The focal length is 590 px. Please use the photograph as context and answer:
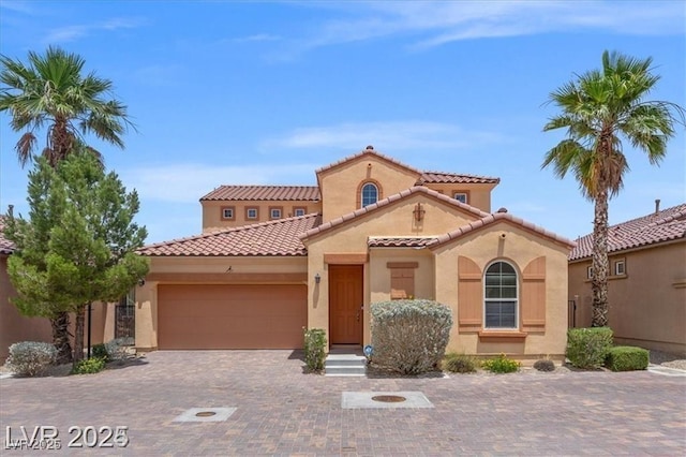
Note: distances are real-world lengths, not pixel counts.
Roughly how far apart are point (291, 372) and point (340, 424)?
5.78 metres

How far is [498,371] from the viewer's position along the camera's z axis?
50.8ft

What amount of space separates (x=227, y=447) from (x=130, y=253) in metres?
9.63

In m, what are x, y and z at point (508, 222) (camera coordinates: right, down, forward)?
(4.57, -0.16, 16.34)

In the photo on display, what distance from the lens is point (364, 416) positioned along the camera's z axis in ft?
35.1

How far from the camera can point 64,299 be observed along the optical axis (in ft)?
51.9

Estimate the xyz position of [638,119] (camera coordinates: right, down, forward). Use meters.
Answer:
(8.30, -3.06, 16.66)

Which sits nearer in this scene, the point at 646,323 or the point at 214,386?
the point at 214,386

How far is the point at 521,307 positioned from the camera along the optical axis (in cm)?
1623

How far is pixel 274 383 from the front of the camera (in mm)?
14203

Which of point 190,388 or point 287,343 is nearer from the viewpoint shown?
point 190,388

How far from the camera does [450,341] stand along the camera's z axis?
53.0ft

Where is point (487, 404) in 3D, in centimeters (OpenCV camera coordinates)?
(282, 345, 1160)

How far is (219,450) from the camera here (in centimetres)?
865

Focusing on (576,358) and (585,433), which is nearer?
(585,433)

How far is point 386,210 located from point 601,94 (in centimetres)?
691

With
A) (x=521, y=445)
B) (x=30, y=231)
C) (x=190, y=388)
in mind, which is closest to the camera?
(x=521, y=445)

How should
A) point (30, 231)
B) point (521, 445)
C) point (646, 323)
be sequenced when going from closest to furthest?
1. point (521, 445)
2. point (30, 231)
3. point (646, 323)

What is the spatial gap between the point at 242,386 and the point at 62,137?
943 centimetres

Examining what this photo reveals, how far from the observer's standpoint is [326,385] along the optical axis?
547 inches

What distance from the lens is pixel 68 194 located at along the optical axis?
1636 centimetres

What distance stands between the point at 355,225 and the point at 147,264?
20.6 ft

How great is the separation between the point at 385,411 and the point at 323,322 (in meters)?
6.86
